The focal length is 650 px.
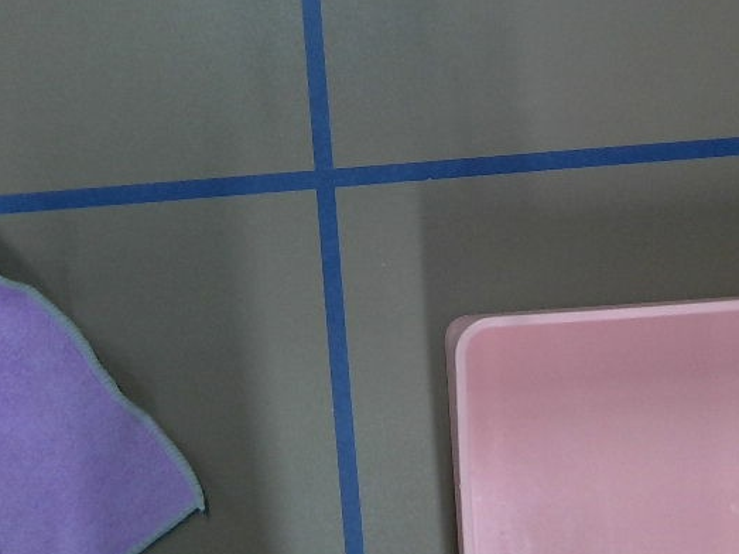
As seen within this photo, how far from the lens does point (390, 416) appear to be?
358 millimetres

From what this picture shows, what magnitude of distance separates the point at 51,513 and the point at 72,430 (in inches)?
1.78

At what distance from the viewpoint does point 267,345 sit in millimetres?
355

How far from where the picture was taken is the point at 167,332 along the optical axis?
0.354 m

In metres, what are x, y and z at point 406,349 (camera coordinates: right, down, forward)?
(0.020, 0.040, 0.357)

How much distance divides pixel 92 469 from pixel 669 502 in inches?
12.27

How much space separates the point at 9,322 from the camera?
34.9 centimetres

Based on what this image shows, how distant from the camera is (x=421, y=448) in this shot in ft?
1.176

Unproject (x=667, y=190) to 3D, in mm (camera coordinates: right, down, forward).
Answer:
(165, -48, 357)

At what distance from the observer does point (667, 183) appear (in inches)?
14.05

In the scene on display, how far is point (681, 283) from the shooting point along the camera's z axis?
1.174ft

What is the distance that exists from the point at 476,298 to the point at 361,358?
7.1 cm

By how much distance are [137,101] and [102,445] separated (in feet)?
0.606

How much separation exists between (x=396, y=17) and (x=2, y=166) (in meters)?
0.226

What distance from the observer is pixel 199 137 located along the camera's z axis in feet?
1.153

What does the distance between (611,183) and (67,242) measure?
0.297 m

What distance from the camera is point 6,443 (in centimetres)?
35.0

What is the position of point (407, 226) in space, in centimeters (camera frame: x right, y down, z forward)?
(2.1, -2.7, 35.5)
